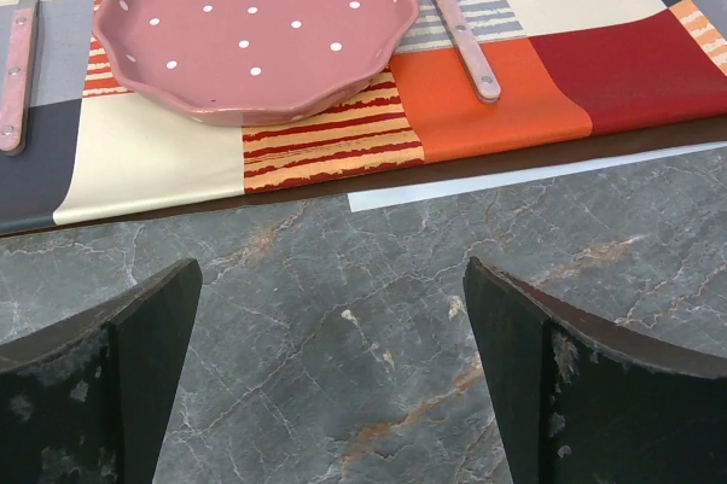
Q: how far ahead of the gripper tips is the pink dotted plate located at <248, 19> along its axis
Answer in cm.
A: 20.2
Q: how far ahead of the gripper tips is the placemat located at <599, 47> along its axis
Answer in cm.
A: 17.8
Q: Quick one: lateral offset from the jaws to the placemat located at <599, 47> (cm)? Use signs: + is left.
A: -16.3
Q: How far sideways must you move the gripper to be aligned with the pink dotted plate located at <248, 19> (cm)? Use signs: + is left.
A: 5.4
